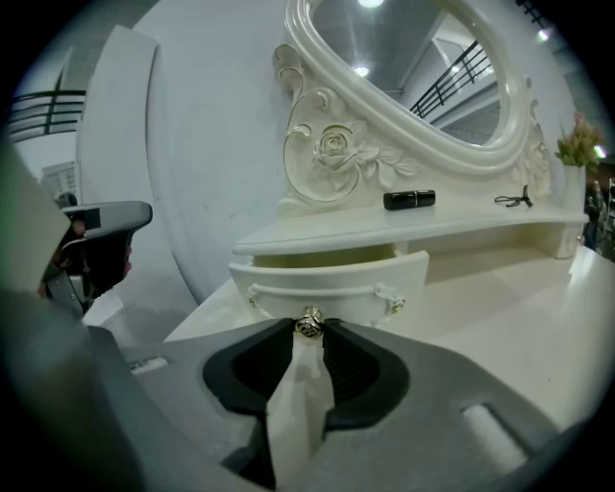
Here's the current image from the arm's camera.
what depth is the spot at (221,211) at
Its depth is about 12.8 inches.
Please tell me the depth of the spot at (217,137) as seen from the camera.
Approximately 10.2 inches.
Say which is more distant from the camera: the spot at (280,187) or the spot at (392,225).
The spot at (280,187) is further.
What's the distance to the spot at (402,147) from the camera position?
That's 6.8 inches.
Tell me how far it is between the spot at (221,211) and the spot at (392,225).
Close to 14.3 inches.
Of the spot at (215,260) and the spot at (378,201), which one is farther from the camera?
I think the spot at (215,260).
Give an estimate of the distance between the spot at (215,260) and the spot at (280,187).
Straight line: 11.6 inches.
